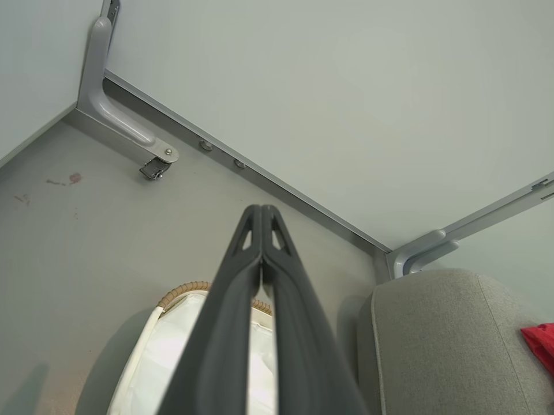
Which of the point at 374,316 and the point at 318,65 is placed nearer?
the point at 318,65

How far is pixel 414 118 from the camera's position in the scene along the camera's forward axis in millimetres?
586

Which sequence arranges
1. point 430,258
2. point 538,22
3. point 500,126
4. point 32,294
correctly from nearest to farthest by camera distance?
point 32,294, point 538,22, point 500,126, point 430,258

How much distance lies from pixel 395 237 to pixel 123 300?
2.411 feet

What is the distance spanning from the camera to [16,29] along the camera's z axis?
248 millimetres

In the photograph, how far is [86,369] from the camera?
36.5 cm

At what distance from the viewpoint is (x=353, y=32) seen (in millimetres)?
479

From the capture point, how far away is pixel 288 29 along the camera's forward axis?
18.97 inches

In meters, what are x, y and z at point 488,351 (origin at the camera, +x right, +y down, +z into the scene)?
(0.324, 0.222, 0.448)

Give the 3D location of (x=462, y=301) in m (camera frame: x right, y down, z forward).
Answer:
(0.324, 0.165, 0.512)

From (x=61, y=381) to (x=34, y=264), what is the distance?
0.556 feet

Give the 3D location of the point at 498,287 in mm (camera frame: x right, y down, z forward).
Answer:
(411, 149, 543)

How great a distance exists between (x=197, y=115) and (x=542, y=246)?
1.005 metres

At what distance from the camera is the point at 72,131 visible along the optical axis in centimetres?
52.1

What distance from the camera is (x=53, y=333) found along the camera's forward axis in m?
0.361

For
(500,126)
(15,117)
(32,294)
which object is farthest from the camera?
(500,126)

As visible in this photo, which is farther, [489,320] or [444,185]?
[444,185]

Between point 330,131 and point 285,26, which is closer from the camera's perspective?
point 285,26

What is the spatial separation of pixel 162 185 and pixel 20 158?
25.2 cm

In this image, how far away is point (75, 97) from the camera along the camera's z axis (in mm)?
451

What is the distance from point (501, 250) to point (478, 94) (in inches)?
21.07

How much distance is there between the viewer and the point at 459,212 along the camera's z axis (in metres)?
0.766

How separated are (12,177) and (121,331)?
311 mm
